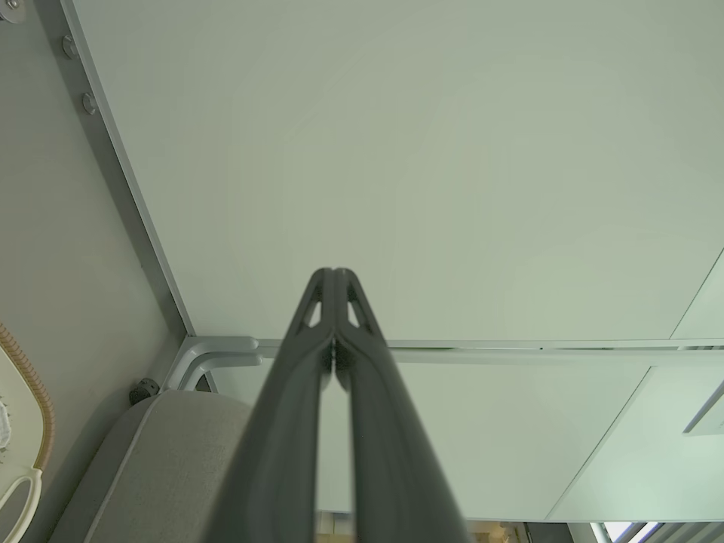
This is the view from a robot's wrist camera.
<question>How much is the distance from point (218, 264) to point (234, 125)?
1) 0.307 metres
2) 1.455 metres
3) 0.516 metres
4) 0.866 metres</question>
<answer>1</answer>
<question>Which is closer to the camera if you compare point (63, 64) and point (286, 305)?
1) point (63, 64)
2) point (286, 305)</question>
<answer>1</answer>
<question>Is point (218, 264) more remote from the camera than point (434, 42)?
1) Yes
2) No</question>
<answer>1</answer>
